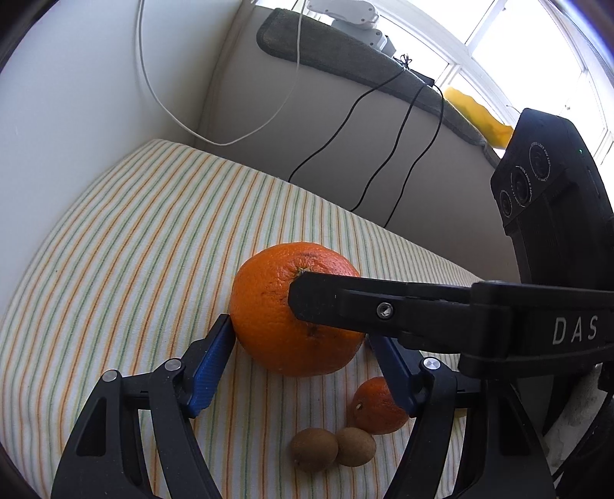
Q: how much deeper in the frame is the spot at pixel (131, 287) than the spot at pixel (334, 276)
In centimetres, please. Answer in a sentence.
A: Behind the spot at pixel (334, 276), at a greater camera distance, sits the spot at pixel (131, 287), by 3.2 cm.
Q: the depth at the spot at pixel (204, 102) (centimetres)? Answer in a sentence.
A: The photo places the spot at pixel (204, 102) at a depth of 30.3 cm.
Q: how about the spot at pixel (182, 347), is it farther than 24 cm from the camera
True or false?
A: False.
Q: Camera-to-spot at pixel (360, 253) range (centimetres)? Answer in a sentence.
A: Relative to the camera, the spot at pixel (360, 253) sits at a depth of 21.7 cm.
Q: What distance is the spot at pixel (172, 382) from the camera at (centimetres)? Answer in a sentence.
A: The camera is separated from the spot at pixel (172, 382) by 6.0 cm.
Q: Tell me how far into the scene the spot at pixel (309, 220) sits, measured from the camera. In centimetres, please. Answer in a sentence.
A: The camera is separated from the spot at pixel (309, 220) by 21.6 cm.
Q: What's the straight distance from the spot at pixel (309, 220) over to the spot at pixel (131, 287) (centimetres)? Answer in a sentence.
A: The segment joining the spot at pixel (309, 220) and the spot at pixel (131, 287) has a length of 15.8 cm.
